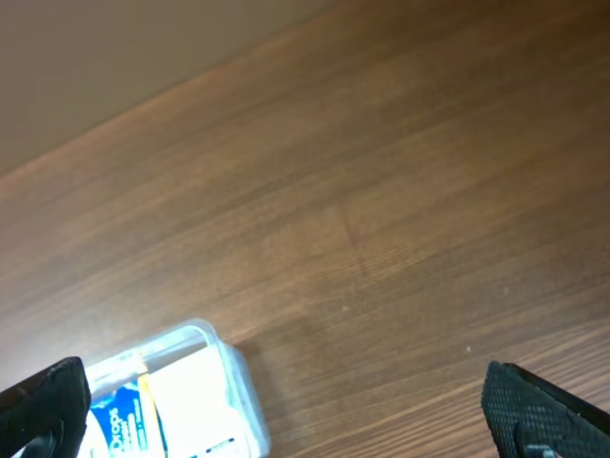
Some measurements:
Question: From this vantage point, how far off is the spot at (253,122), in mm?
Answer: 544mm

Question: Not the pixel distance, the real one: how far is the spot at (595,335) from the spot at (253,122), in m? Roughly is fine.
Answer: 0.44m

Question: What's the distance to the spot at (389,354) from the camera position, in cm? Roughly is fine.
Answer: 40cm

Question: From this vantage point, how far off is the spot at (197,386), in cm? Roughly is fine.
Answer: 38cm

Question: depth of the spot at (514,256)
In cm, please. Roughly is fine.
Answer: 41cm

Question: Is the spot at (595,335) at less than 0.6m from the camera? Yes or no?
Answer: Yes

